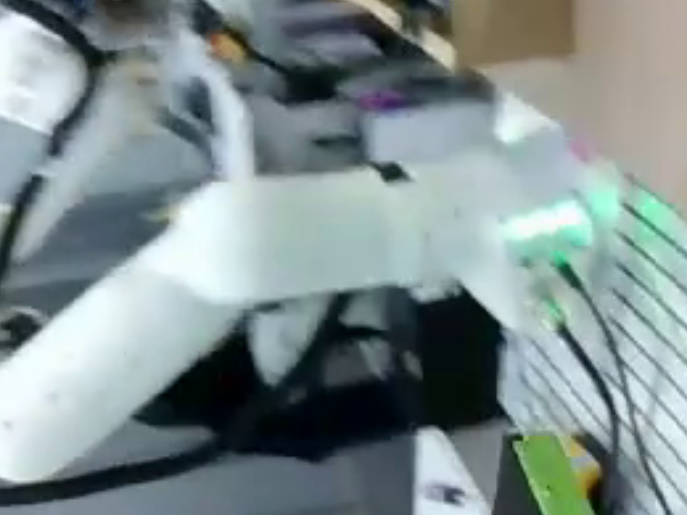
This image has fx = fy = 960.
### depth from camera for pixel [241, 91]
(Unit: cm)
265.7 centimeters

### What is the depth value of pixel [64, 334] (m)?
0.834 meters

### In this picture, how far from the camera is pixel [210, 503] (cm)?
428.8 centimeters

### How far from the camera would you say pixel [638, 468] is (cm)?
89.0 centimeters

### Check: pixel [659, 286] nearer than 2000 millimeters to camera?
Yes

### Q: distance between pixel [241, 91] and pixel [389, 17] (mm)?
2018 millimeters

